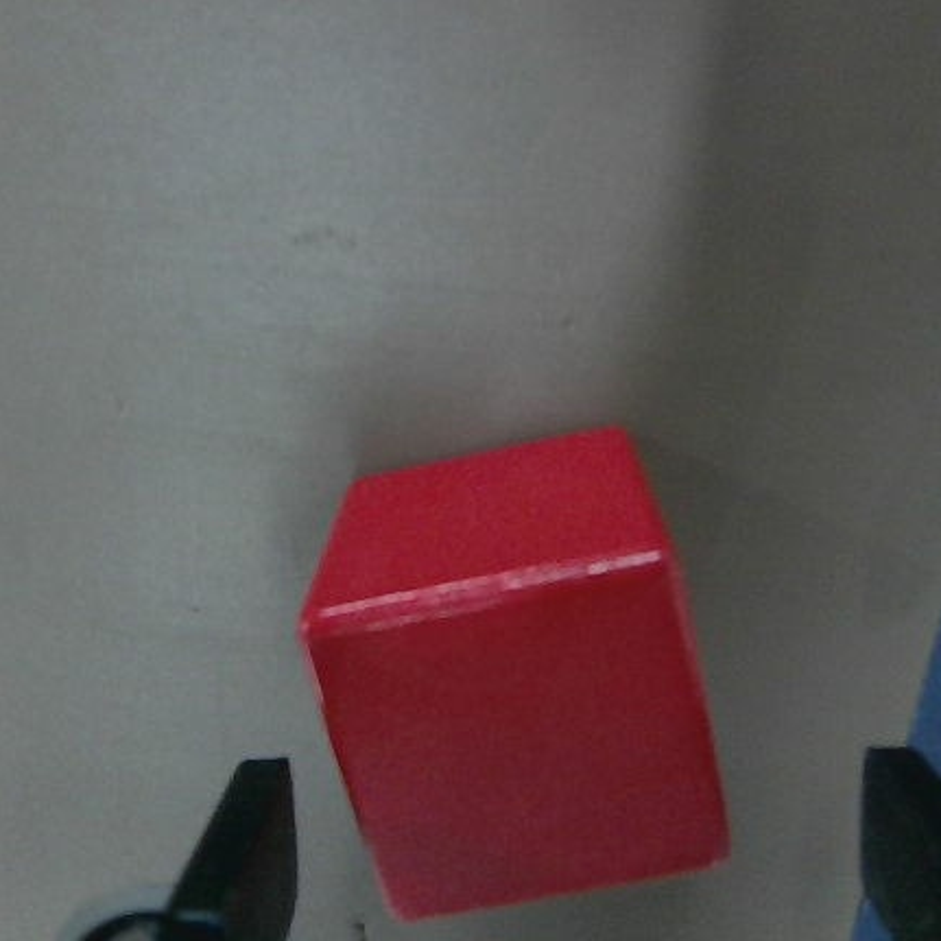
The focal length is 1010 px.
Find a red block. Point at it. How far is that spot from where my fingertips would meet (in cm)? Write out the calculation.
Where the fingertips would meet: pixel (571, 783), depth ≈ 16.0 cm
Red block: pixel (498, 636), depth ≈ 12.9 cm
Forward = object depth - fingertip depth = 12.9 - 16.0 = -3.1 cm
Right of the fingertips ≈ -1.2 cm
Down from the fingertips ≈ -3.0 cm
Straight-line distance = sqrt(forward^2 + right^2 + down^2) = sqrt((-3.1)^2 + (-1.2)^2 + (-3.0)^2) = 4.5 cm
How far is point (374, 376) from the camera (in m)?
0.169
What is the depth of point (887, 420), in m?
0.170
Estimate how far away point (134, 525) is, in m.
0.178
